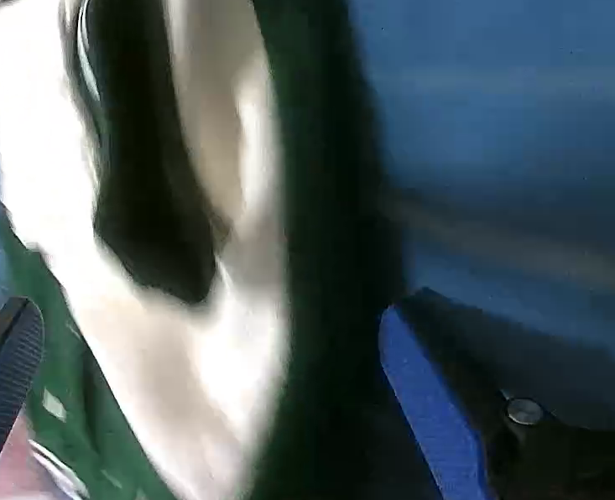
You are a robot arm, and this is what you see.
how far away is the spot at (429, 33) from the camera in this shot ~10.3 cm
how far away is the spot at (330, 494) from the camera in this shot ~16.2 cm
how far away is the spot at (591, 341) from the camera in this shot ~9.1 cm
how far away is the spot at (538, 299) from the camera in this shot ~10.0 cm
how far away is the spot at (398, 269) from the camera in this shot ~12.8 cm
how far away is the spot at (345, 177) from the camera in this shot ~13.1 cm
